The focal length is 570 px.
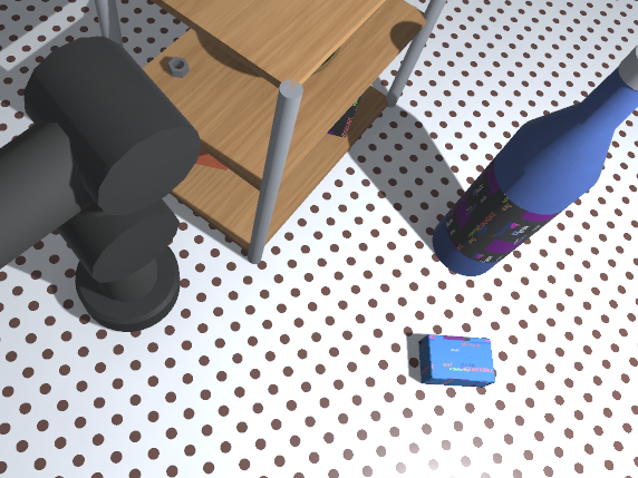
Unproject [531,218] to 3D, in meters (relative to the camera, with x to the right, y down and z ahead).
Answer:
(0.186, -0.018, 0.515)

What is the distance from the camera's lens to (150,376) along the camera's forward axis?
1.739 ft

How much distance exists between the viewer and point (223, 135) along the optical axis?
0.492 meters

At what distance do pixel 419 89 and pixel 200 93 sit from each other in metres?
0.339

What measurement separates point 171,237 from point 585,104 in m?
0.325

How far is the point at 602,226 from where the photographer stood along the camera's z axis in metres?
0.703

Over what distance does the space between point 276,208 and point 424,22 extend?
246 mm

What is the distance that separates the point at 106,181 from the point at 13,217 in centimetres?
5.9

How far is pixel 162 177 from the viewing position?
1.150ft

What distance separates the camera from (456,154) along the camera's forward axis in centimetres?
70.9

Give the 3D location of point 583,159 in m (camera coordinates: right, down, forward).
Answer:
(0.203, -0.061, 0.454)

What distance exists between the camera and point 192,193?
2.007 feet

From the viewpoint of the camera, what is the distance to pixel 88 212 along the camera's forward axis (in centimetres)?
37.2

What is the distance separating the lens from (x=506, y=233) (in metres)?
0.544
